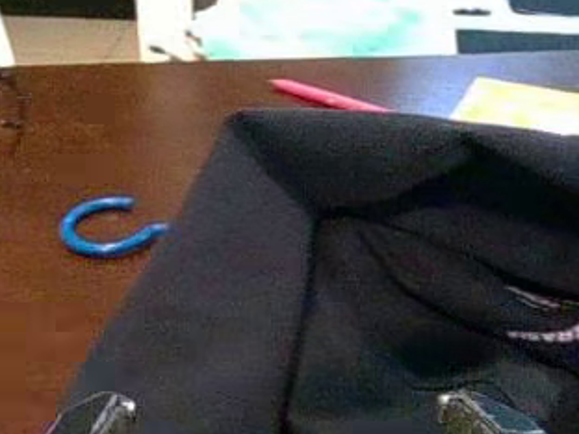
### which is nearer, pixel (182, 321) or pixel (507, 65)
pixel (182, 321)

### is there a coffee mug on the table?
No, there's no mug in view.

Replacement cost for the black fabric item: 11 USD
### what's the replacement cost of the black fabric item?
11 USD

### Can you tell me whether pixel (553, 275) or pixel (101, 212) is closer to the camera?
pixel (553, 275)

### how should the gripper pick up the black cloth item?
Pinch a folded edge, lift gently

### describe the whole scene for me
A black fabric item is spread over a dark brown tabletop, filling much of the view. A blue curved hook sticks out on its left, and a pinkish-red pen-like stick and a pale yellow item lie behind it. Two gripper tips show at the bottom edge, and the background has some white and pale teal shapes.

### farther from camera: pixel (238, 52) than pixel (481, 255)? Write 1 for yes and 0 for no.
1

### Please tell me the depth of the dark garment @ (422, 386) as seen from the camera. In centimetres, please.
25.7 cm

